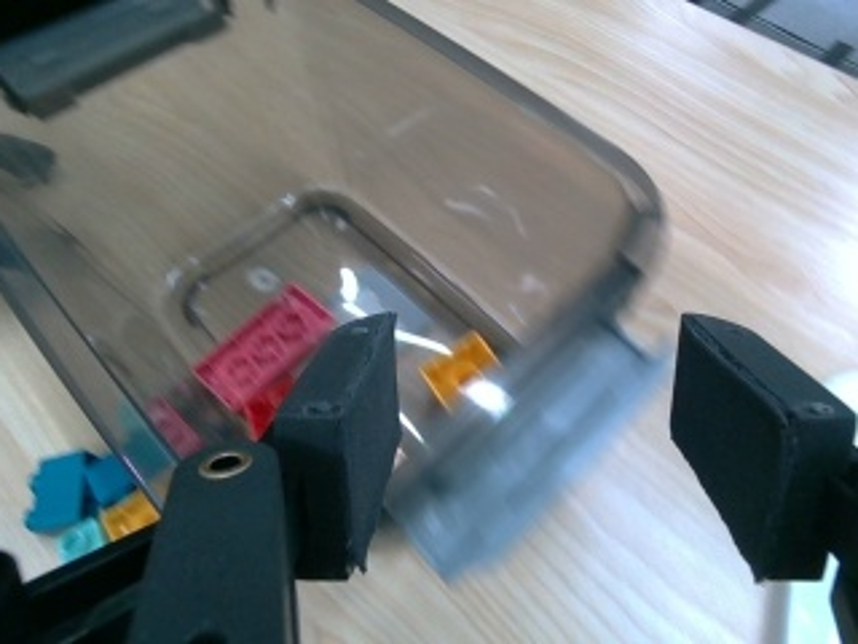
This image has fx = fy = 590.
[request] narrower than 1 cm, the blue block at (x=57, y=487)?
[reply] no
